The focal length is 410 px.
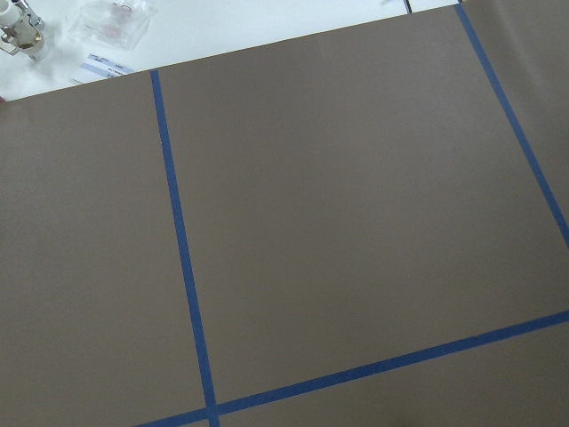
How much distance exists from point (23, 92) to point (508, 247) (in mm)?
677

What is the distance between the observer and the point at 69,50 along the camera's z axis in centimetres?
61.7

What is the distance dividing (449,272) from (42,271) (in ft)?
1.42

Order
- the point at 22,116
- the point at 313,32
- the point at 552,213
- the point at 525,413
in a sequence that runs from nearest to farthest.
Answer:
the point at 525,413
the point at 552,213
the point at 22,116
the point at 313,32

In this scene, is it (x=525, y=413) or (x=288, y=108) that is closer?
(x=525, y=413)

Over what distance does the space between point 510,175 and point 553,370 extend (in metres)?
0.20

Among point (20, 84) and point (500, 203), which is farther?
point (20, 84)

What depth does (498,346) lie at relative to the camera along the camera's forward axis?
1.339 ft

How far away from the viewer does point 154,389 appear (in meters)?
0.40

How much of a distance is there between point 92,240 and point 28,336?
113mm

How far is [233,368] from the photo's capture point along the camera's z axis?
0.41 meters

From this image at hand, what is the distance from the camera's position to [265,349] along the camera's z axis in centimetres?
41.3

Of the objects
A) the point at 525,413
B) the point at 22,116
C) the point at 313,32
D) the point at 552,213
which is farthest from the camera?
the point at 313,32

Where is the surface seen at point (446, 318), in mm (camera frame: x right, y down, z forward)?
(163, 104, 418)

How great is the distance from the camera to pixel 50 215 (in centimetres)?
46.1

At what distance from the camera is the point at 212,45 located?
602 mm

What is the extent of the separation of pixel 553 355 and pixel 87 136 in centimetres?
55.6

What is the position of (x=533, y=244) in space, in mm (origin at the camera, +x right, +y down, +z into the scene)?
(264, 30, 438)

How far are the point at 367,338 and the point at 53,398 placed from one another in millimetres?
314

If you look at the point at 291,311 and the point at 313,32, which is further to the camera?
the point at 313,32

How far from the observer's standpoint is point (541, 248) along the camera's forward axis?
1.432ft

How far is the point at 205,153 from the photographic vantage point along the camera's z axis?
0.48m

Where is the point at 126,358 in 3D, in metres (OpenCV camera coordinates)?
(-0.158, 0.143, 0.412)
